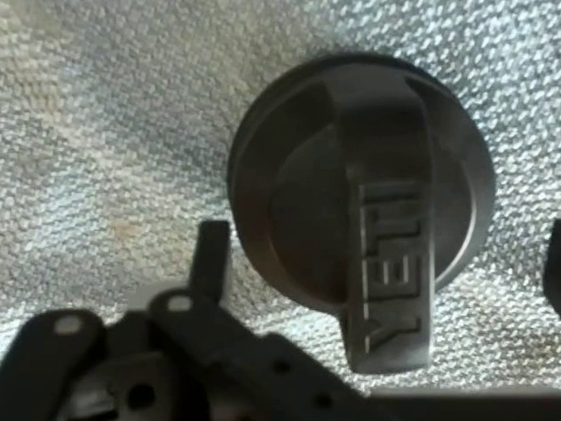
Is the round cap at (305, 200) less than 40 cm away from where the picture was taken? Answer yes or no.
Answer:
yes
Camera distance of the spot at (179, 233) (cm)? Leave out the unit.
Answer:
23.6
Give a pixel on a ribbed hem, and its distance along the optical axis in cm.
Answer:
not in view
